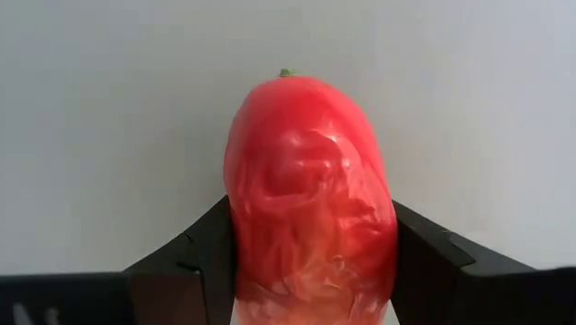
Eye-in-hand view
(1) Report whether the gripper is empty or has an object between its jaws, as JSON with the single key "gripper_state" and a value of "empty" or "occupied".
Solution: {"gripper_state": "occupied"}
(2) I'd like the distance from the camera to the red mango at column 311, row 203. In mm, please.
Solution: Somewhere near 75mm.
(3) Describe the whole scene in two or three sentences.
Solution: A shiny, rounded red object with a tiny green spot at its top end sits in the middle of the view. Dark gripper parts come in from the left and right on either side of it. Behind everything is a plain, pale surface.
(4) Is point column 59, row 205 more in the foreground than point column 361, row 217?
Solution: no
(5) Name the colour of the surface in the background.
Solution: The background surface is a pale grey.
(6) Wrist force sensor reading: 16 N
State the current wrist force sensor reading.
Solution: 16 N
